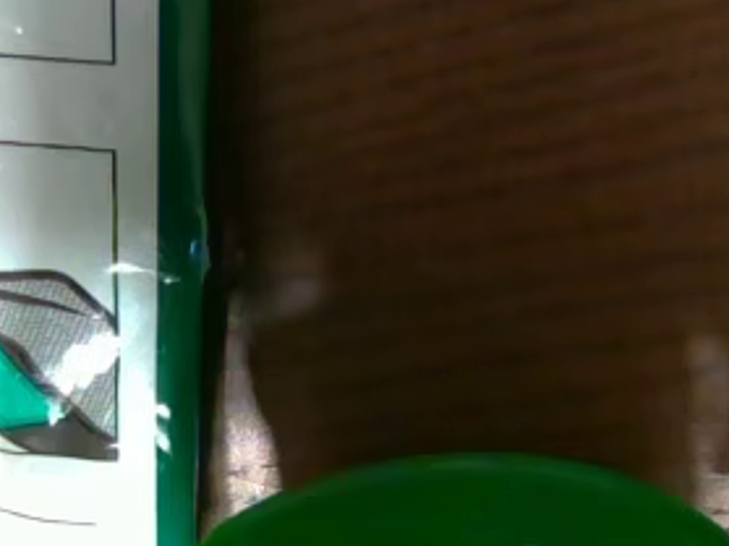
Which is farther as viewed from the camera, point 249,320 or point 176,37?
point 249,320

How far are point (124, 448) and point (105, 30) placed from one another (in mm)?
49

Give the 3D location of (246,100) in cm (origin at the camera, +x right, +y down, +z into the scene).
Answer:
(-1.4, -2.1, 10.2)

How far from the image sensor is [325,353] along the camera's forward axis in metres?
0.111

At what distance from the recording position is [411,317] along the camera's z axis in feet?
0.353

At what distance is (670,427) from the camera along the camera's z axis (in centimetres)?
10.7

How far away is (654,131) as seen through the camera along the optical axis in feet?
0.320

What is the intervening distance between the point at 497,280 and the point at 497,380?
0.044 feet

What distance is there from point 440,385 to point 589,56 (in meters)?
0.044

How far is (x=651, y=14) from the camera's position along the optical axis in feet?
0.306

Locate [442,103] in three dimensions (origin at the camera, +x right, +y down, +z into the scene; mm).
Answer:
(9, -20, 100)

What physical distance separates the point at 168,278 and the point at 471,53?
43mm

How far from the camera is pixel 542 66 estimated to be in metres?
0.097

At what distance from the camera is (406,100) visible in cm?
9.9

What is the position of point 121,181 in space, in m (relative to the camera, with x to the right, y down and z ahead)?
(-0.027, -0.010, 0.094)

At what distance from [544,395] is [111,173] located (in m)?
0.059

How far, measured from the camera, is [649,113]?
0.316ft

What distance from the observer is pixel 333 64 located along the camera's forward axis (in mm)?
100
